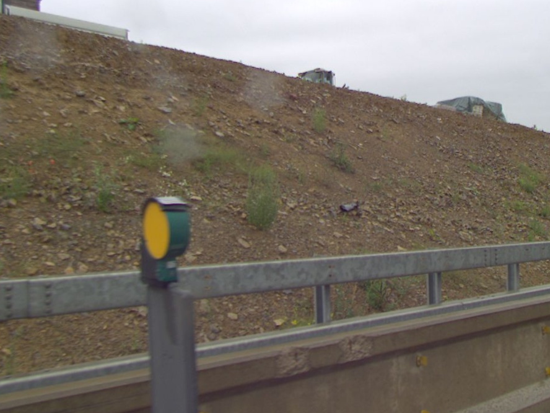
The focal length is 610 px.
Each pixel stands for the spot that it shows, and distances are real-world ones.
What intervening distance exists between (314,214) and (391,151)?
18.9ft

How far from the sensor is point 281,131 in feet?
44.2

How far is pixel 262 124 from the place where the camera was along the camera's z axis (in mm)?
13337

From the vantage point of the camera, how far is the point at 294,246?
885 centimetres

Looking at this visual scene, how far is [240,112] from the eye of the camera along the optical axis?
527 inches

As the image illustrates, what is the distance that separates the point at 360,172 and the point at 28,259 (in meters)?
8.17

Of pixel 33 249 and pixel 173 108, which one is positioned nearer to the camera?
pixel 33 249

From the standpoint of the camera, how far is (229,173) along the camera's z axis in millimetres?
10573

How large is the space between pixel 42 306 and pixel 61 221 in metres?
1.72

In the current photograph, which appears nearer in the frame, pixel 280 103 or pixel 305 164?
pixel 305 164

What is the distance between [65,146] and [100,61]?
4.32 meters

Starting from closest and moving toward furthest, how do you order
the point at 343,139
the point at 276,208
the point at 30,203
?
the point at 30,203
the point at 276,208
the point at 343,139

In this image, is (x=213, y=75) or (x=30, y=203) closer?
(x=30, y=203)

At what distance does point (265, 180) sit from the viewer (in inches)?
426

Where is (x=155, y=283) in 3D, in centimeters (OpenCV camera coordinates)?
(-134, 83, 705)

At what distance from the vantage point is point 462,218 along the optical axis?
12737 mm

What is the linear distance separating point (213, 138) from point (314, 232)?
10.2ft

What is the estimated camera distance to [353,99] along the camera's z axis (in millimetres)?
18597

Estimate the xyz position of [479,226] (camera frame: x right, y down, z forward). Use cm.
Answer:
(422, 39, 1242)

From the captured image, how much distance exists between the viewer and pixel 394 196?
12.7 meters

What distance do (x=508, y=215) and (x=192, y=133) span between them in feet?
25.9

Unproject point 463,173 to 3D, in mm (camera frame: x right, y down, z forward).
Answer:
(5136, -857, 16362)

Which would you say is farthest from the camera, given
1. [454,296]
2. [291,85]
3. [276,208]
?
[291,85]
